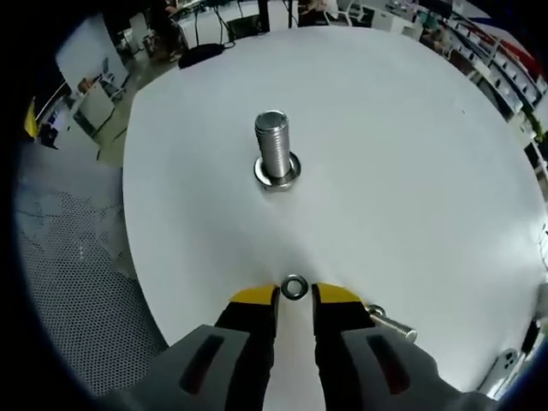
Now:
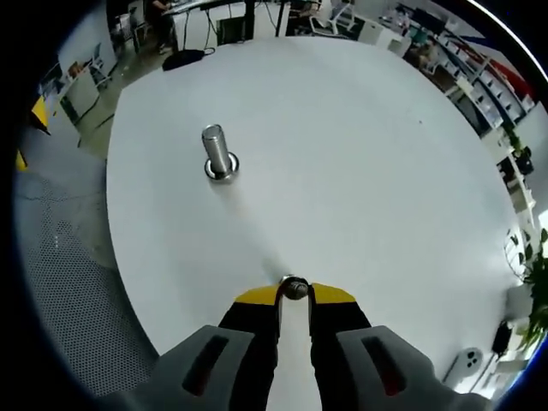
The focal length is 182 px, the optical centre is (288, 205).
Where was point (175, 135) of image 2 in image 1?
[204, 133]
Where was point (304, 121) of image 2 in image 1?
[356, 110]
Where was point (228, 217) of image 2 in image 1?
[290, 233]
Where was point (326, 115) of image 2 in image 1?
[376, 104]
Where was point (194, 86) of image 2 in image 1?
[218, 79]
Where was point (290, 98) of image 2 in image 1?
[334, 86]
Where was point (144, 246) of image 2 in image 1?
[177, 273]
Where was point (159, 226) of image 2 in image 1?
[196, 248]
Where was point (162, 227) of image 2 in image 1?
[199, 249]
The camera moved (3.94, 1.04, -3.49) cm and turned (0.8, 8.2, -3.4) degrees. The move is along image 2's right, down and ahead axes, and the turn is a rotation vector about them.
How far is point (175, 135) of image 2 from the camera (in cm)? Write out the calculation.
Same point in image 1: (204, 133)
Lens distortion: too large to triangulate
Depth: about 20.1 cm
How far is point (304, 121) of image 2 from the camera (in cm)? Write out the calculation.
Same point in image 1: (356, 110)
Lens distortion: too large to triangulate
Depth: about 23.4 cm
